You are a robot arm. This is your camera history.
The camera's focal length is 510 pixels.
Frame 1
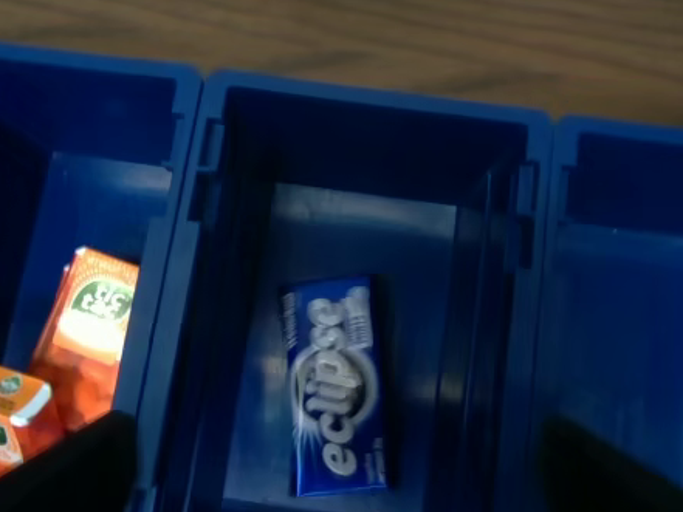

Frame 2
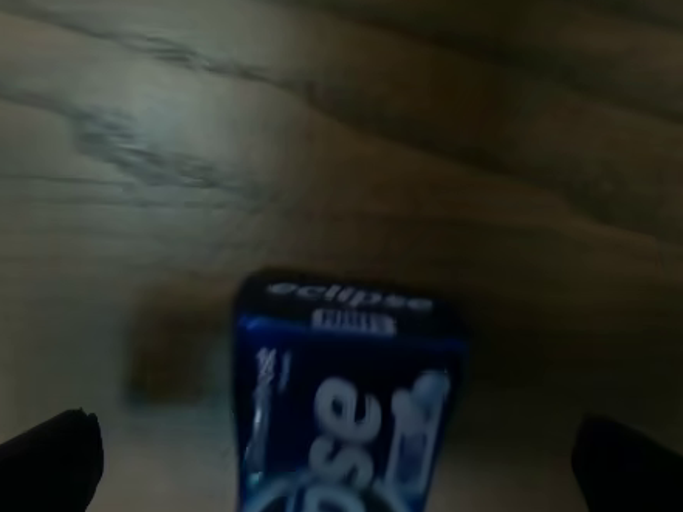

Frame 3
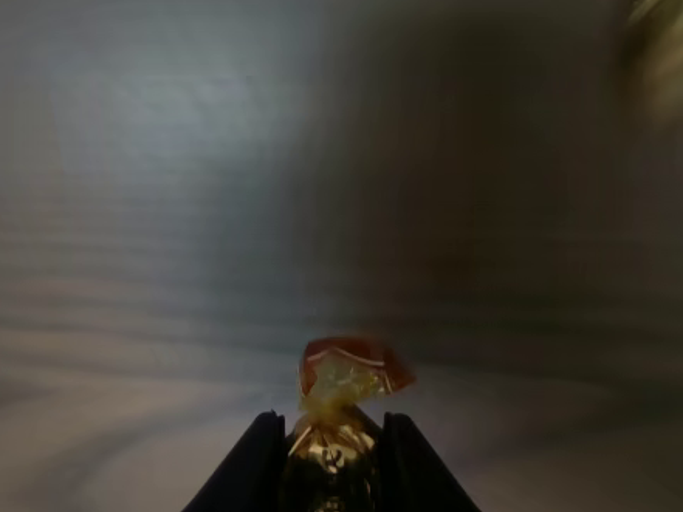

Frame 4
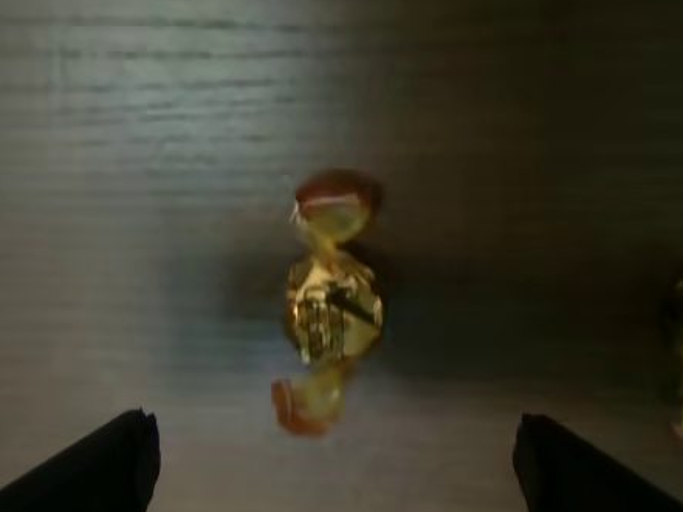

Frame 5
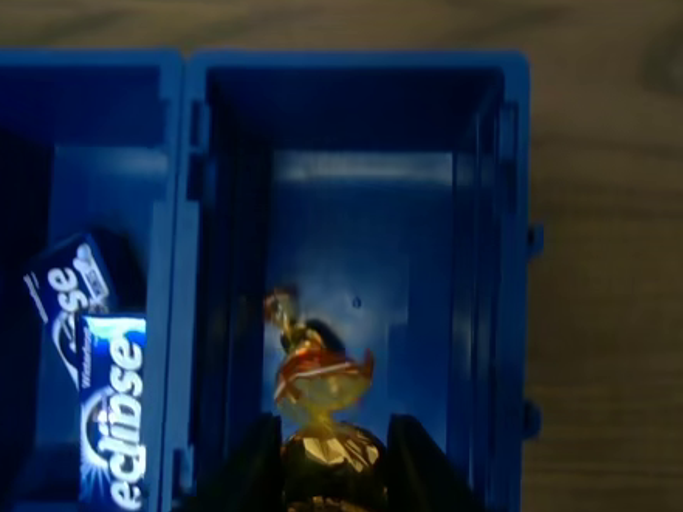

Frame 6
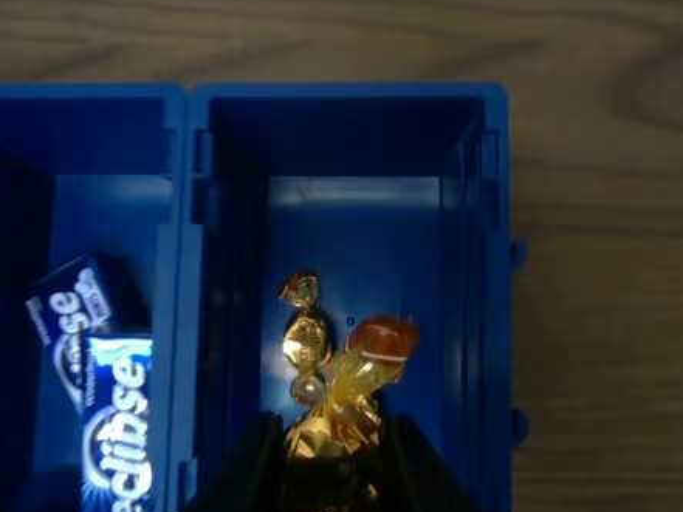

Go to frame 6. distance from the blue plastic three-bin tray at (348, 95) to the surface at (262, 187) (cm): 8
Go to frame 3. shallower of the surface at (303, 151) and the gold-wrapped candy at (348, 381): gold-wrapped candy at (348, 381)
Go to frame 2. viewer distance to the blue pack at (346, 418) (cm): 8
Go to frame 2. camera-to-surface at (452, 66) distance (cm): 9
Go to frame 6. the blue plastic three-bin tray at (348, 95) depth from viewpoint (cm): 16
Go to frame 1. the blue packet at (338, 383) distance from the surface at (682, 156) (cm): 13
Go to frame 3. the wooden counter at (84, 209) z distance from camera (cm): 13
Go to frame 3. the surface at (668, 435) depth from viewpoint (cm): 14
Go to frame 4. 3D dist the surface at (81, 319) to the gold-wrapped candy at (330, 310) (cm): 6
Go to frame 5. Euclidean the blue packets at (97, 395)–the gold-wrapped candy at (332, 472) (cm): 13
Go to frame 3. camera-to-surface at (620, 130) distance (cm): 12
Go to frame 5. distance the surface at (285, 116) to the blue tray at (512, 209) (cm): 9
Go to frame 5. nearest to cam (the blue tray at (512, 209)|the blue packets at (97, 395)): blue tray
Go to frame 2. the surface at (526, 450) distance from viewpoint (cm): 11
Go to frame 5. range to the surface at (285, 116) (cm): 19
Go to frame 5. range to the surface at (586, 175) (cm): 23
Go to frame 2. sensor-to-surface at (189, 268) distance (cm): 10
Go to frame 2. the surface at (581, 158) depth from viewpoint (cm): 9
